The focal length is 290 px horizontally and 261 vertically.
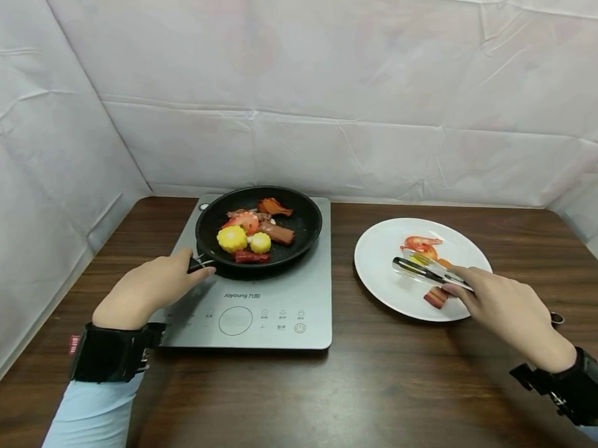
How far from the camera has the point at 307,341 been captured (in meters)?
0.40

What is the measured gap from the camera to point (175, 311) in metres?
0.44

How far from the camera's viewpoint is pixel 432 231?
21.93 inches

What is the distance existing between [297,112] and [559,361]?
0.52 m

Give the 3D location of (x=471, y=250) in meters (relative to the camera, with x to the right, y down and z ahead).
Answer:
(0.319, 0.055, 0.511)

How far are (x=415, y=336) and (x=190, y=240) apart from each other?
0.41 meters

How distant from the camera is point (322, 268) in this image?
1.569ft

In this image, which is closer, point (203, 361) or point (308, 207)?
point (203, 361)

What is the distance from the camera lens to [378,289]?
1.558 feet

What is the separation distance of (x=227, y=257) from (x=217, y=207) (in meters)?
0.12

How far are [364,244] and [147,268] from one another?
355 mm

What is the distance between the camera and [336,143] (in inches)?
21.53

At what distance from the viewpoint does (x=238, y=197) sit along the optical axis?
22.52 inches

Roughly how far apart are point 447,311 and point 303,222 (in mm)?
299

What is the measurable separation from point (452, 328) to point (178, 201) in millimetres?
636

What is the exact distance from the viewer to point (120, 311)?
312mm

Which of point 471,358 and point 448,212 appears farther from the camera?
point 448,212

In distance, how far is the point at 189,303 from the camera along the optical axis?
1.471 ft

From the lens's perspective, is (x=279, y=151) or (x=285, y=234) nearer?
(x=285, y=234)

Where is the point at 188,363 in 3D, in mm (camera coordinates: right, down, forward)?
(-155, 220, 428)

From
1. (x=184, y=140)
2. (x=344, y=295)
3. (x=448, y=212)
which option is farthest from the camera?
(x=448, y=212)

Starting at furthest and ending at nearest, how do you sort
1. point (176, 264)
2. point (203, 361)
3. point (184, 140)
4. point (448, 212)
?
point (448, 212) > point (184, 140) > point (203, 361) > point (176, 264)

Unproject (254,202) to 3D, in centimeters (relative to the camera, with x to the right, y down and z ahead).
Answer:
(-8.6, -4.7, 57.9)
